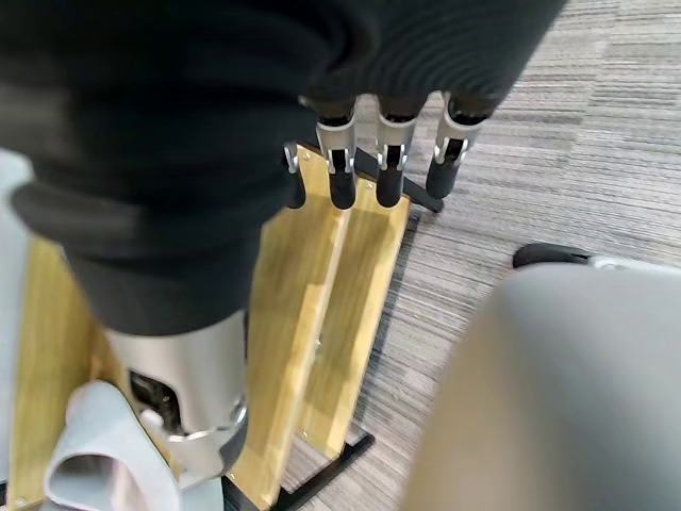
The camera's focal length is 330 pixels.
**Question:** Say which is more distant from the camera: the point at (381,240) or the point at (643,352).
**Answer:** The point at (381,240).

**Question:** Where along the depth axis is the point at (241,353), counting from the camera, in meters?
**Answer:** Approximately 0.068 m.

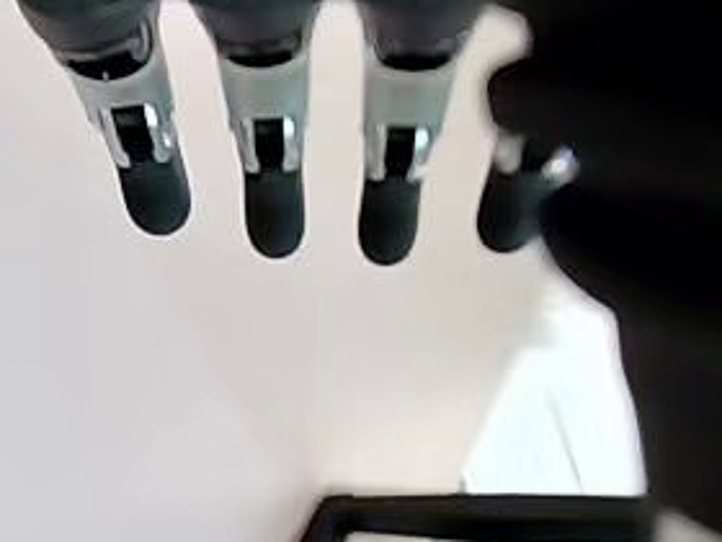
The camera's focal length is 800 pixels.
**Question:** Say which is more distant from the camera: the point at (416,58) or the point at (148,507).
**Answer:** The point at (148,507).

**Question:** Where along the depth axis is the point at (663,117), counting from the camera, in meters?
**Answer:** Approximately 0.059 m.

